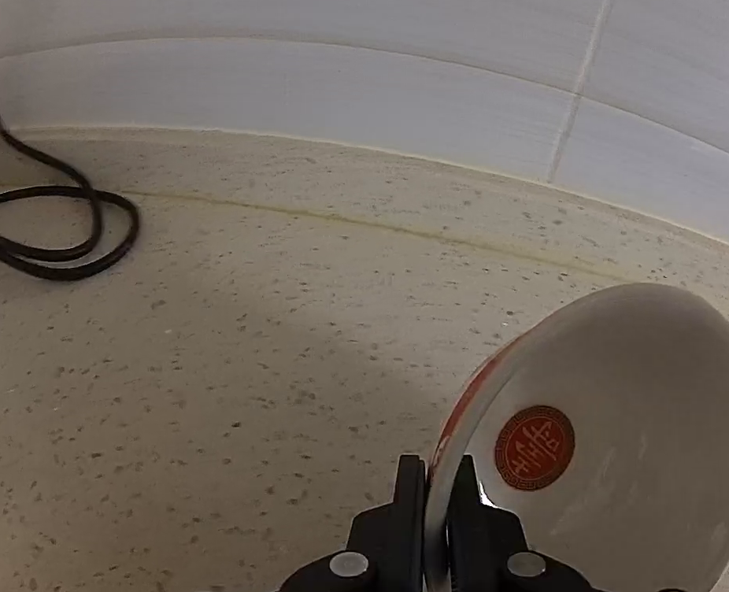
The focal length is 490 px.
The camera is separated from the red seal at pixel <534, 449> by 129 mm.
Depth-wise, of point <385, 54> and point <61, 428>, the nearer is point <61, 428>.
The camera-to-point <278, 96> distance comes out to 235 mm.
